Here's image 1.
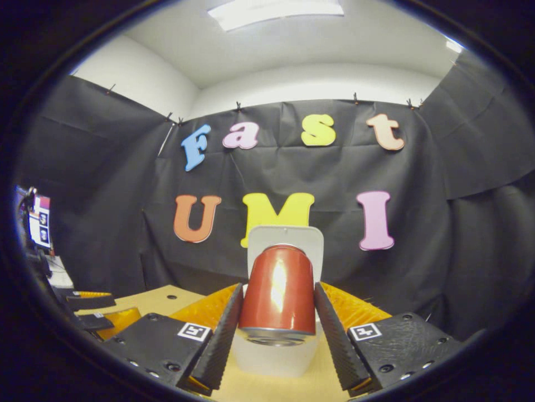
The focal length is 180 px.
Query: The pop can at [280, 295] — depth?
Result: 105 mm
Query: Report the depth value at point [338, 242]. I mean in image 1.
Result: 719 mm
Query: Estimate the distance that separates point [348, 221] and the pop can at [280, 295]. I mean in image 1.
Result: 719 mm
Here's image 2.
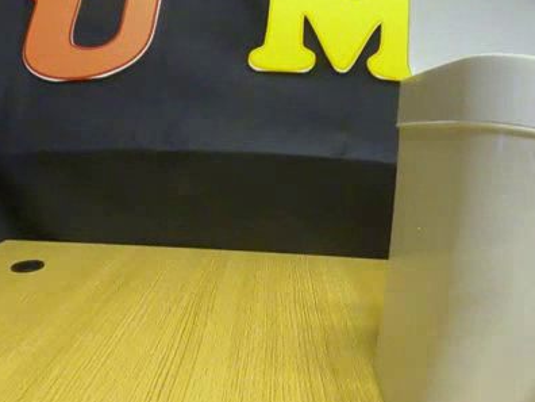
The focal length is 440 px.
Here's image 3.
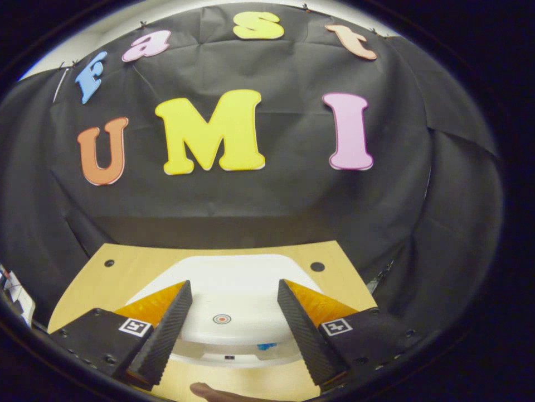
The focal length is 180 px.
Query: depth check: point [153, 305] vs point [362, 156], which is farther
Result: point [362, 156]
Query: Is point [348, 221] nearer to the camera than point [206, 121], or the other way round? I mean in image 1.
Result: point [348, 221]
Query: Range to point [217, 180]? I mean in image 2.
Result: 607 mm
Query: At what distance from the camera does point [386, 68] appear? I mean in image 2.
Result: 586 mm
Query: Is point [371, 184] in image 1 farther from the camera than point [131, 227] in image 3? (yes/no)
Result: yes
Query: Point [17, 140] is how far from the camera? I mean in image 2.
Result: 594 mm
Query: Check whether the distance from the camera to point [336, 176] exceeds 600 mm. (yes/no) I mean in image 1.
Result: yes
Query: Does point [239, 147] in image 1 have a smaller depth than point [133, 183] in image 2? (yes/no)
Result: no
